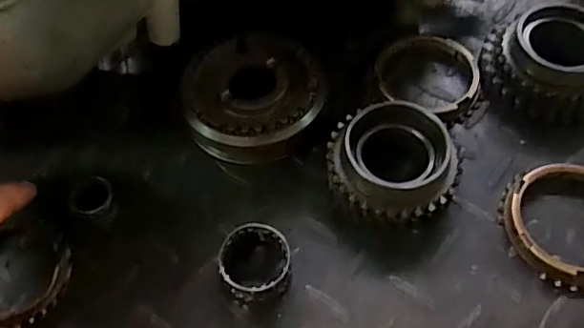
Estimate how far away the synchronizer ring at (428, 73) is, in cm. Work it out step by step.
Opposite edges: (373, 72), (479, 72)
Physical size ≈ 6.2 cm
Size in pixels = 479 - 373 = 106 px
Focal length ≈ 540 px
Distance = focal length * physical size / size in pixels = 540 * 6.2 / 106 = 31.6 cm
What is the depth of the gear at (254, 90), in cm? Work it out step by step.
Opposite edges: (180, 90), (329, 90)
Physical size ≈ 8.3 cm
Size in pixels = 329 - 180 = 149 px
Distance = focal length * physical size / size in pixels = 540 * 8.3 / 149 = 30.1 cm
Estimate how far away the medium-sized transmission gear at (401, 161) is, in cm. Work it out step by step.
Opposite edges: (326, 161), (460, 161)
Physical size ≈ 6.7 cm
Size in pixels = 460 - 326 = 134 px
Distance = focal length * physical size / size in pixels = 540 * 6.7 / 134 = 27.0 cm
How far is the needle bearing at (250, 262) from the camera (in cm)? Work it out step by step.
Opposite edges: (249, 222), (249, 304)
Physical size ≈ 3.8 cm
Size in pixels = 304 - 222 = 82 px
Distance = focal length * physical size / size in pixels = 540 * 3.8 / 82 = 25.0 cm
